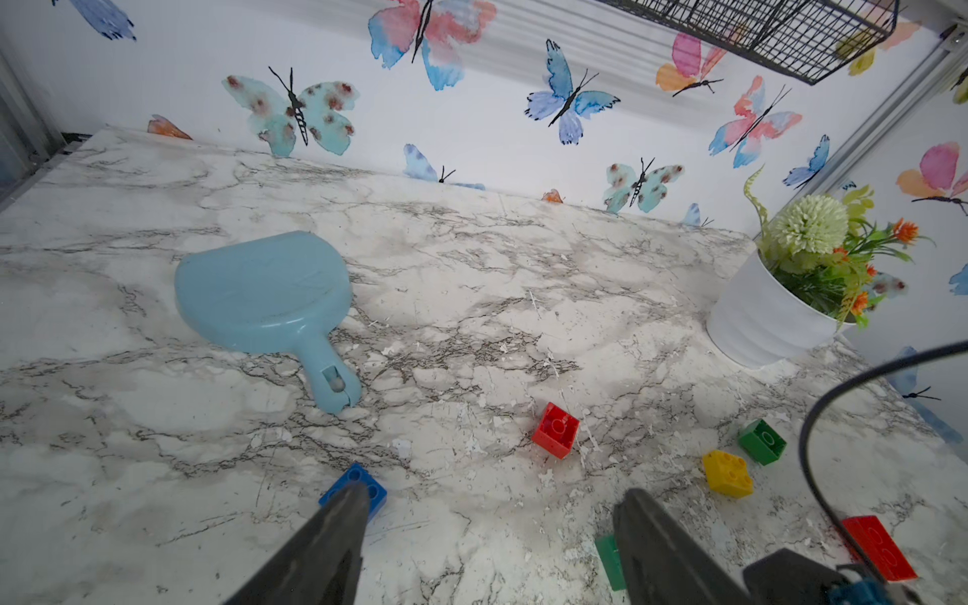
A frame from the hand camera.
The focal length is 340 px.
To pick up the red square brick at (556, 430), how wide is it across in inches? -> 1.3
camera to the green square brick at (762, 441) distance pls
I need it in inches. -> 13.8
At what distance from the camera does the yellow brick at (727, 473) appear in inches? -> 12.5
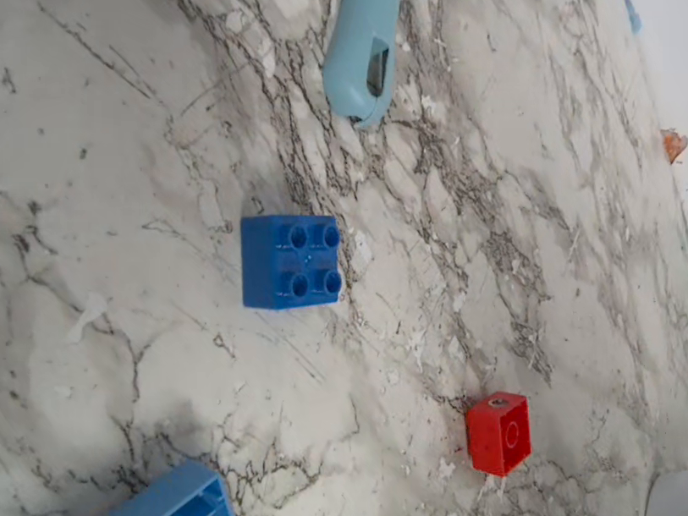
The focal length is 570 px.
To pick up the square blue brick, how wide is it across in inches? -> 1.4
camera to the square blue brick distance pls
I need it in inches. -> 8.0
